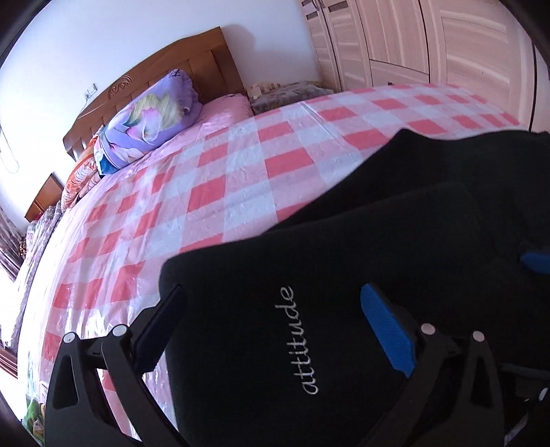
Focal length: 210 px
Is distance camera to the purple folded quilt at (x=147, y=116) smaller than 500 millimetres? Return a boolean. False
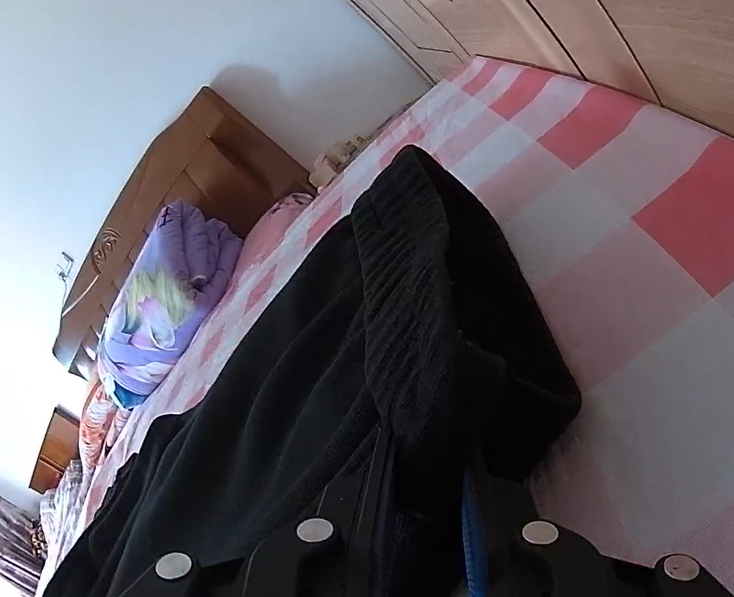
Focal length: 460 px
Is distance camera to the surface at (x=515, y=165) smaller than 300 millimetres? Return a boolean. True
